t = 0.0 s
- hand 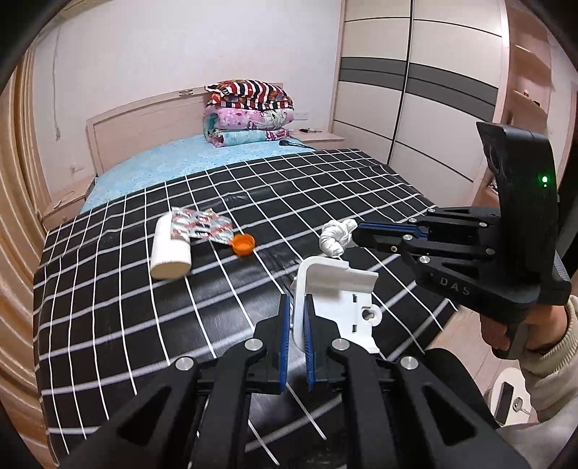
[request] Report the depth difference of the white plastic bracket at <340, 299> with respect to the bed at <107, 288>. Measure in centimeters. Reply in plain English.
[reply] -7.4 cm, approximately.
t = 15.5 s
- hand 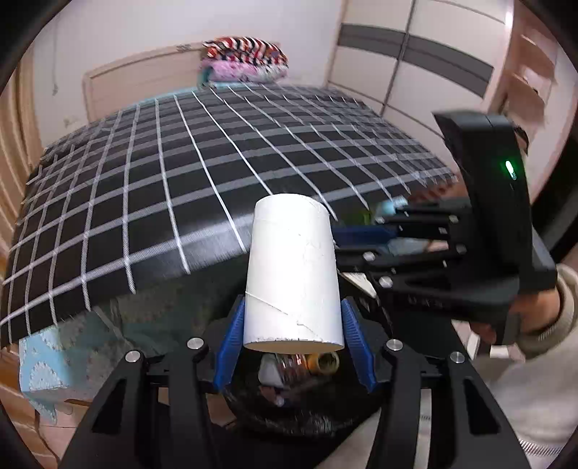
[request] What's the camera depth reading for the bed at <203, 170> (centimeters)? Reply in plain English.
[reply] 22.1 cm or so.
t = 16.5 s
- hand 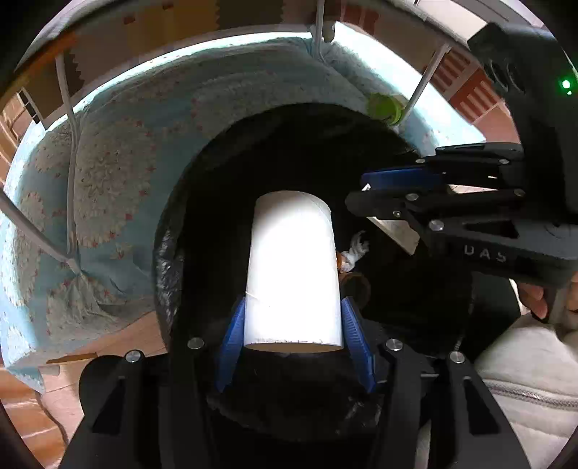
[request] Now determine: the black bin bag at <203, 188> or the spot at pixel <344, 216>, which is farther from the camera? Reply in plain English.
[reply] The spot at pixel <344, 216>, by depth.
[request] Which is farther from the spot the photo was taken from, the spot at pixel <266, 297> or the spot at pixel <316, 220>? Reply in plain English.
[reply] The spot at pixel <316, 220>.
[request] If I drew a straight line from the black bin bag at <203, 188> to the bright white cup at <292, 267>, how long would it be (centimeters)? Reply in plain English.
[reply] It comes to 6.9 cm.
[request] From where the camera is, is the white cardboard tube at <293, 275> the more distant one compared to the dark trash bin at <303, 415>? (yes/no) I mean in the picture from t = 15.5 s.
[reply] no
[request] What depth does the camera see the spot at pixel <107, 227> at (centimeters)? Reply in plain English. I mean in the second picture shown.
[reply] The camera is 15.3 cm from the spot at pixel <107, 227>.
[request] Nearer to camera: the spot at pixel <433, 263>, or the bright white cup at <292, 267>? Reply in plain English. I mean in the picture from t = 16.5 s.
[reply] The bright white cup at <292, 267> is closer.
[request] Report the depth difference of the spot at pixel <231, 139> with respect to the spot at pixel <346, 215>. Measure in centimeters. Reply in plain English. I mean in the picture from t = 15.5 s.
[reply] About 5.3 cm further away.
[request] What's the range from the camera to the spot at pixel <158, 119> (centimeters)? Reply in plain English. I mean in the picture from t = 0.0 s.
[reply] Close to 133.0 cm.
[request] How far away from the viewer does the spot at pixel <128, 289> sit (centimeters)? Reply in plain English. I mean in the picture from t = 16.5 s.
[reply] I'd estimate 23.3 cm.
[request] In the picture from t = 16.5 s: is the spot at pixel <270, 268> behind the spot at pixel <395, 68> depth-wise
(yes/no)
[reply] no
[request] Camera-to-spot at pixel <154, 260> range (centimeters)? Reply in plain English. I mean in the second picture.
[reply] The depth is 14.7 cm.
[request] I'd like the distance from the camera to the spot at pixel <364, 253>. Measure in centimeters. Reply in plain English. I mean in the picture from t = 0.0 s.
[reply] Depth: 30.5 cm.
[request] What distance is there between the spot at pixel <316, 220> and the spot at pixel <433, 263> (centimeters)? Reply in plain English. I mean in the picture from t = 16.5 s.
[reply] I get 13.8 cm.
